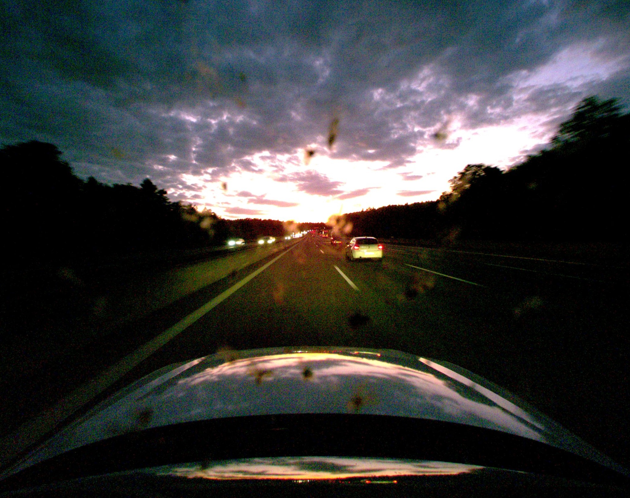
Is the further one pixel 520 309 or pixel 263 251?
pixel 263 251

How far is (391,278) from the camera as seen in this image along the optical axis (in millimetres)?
10117

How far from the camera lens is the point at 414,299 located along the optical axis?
692 cm

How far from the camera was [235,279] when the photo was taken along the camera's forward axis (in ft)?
34.4

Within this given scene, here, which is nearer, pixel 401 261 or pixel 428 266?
pixel 428 266

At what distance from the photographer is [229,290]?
327 inches

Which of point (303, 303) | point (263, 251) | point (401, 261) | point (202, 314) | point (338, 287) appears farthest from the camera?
point (263, 251)

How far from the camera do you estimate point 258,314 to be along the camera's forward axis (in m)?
5.72

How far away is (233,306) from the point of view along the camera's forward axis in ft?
21.0

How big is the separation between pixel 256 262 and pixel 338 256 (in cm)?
660

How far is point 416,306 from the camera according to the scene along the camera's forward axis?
245 inches

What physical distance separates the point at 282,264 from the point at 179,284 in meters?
8.40

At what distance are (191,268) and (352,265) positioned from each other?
26.2 feet

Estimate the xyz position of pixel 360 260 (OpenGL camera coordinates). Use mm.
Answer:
(2638, -634, -17423)

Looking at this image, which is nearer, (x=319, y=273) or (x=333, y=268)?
(x=319, y=273)

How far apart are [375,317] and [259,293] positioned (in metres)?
3.43

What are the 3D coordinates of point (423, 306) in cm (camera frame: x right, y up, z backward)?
(221, -116, -621)

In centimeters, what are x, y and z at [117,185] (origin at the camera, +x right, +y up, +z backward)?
(-5030, 1591, -7278)

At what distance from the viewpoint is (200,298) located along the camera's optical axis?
723 centimetres

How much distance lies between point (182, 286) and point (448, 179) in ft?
222

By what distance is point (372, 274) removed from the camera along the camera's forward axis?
36.7ft

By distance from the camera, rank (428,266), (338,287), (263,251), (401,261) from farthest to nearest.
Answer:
(263,251) > (401,261) > (428,266) > (338,287)

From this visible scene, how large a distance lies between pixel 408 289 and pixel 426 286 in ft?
2.54
